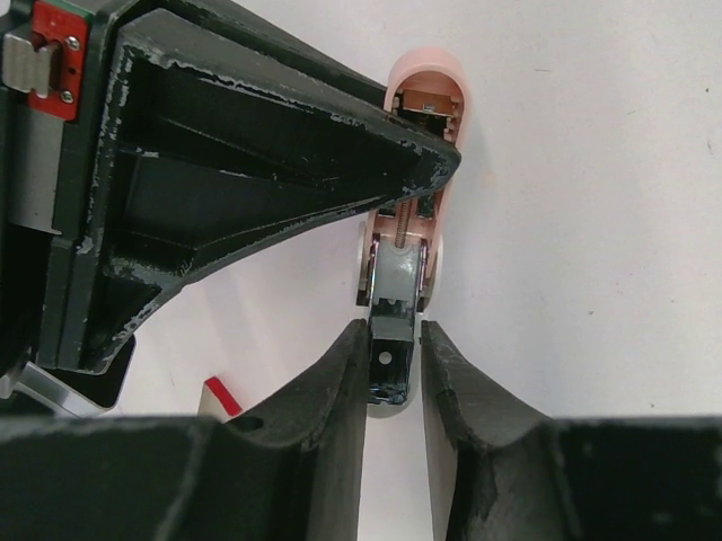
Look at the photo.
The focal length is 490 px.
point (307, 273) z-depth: 261 mm
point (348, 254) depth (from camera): 235 mm
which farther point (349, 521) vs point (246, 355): point (246, 355)
